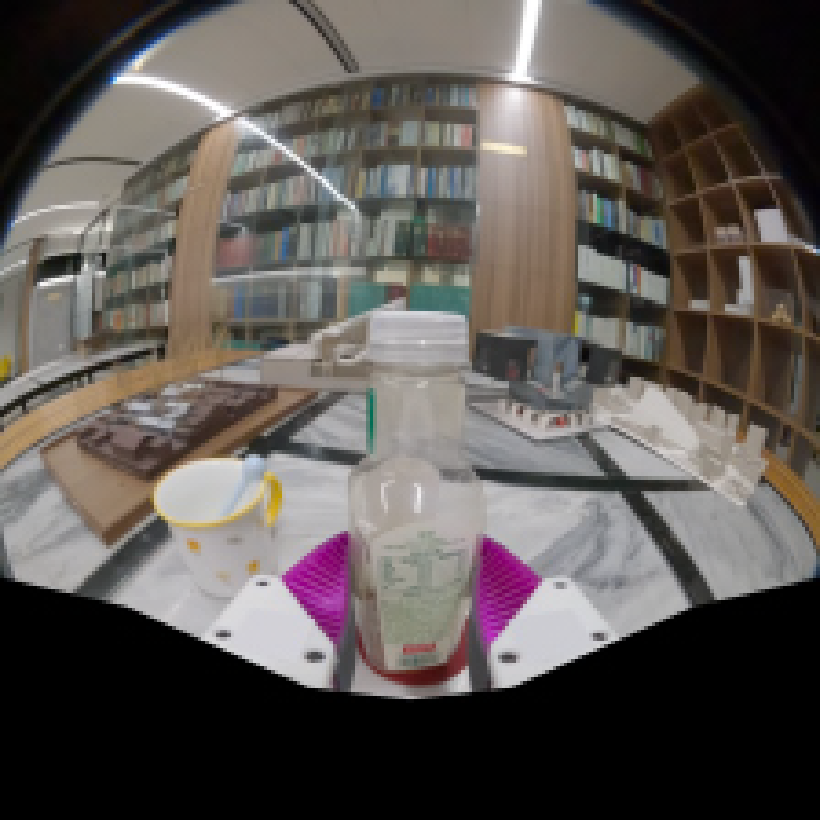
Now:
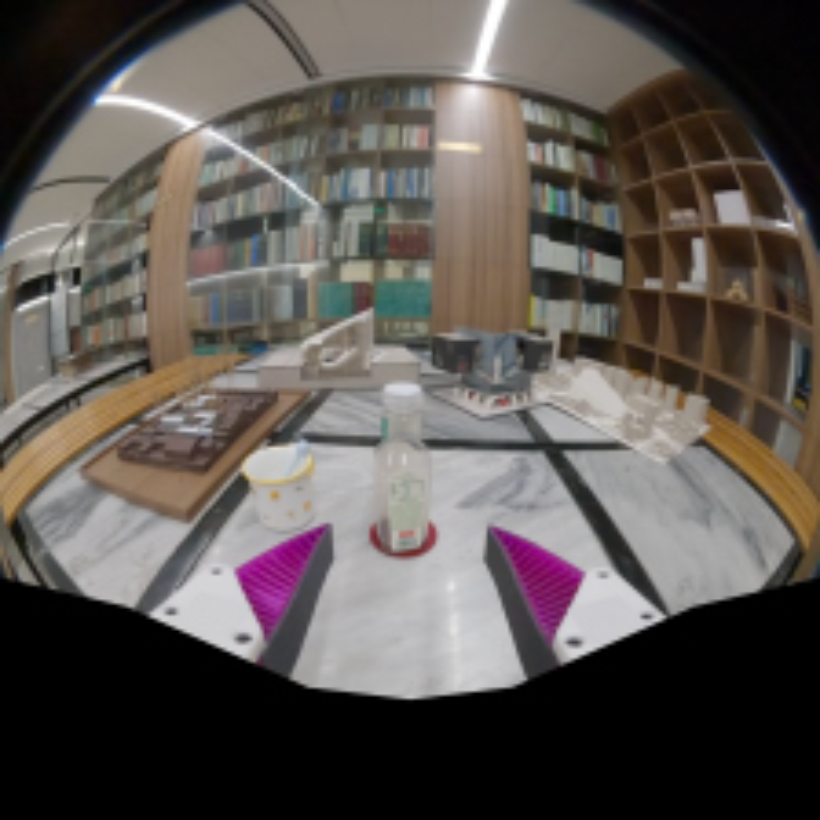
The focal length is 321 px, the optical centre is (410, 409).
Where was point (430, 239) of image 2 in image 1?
[471, 243]
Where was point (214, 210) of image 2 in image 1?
[245, 200]
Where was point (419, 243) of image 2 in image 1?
[459, 246]
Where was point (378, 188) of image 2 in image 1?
[418, 186]
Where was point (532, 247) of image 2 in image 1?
[579, 258]
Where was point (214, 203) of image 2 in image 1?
[246, 192]
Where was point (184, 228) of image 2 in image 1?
[214, 218]
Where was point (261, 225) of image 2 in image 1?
[293, 217]
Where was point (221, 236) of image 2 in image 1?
[251, 227]
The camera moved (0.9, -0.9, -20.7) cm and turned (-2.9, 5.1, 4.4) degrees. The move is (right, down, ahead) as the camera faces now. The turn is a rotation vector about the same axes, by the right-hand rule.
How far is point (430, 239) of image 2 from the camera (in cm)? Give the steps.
Same point in image 1: (471, 243)
Lens distortion: too large to triangulate
Depth ≈ 219.3 cm
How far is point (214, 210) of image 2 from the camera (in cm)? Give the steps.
Same point in image 1: (245, 200)
Lens distortion: too large to triangulate
Depth ≈ 204.7 cm
